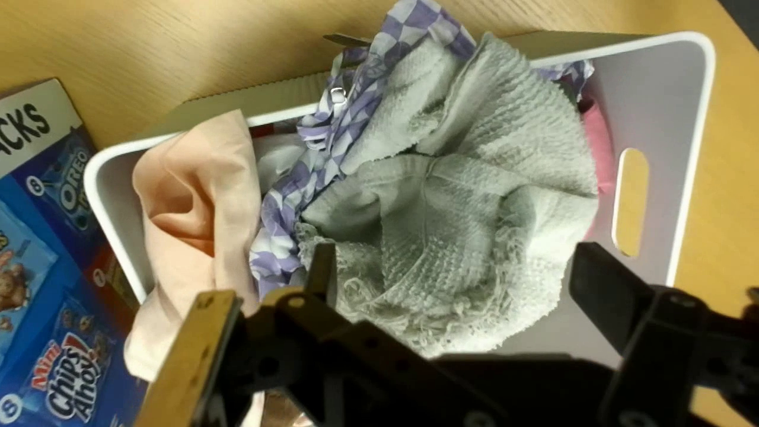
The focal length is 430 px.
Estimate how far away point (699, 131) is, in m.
0.291
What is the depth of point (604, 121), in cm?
37.9
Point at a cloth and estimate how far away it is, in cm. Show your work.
Pixel: (454, 221)
Edge pixels: (394, 156), (560, 281)
Size in pixels = sqrt((560 - 394)**2 + (281 - 156)**2) = 208 px
True size ~ 11.7 cm
Depth = focal length * true size / size in pixels = 430 * 11.7 / 208 = 24.2 cm
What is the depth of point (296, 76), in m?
0.383
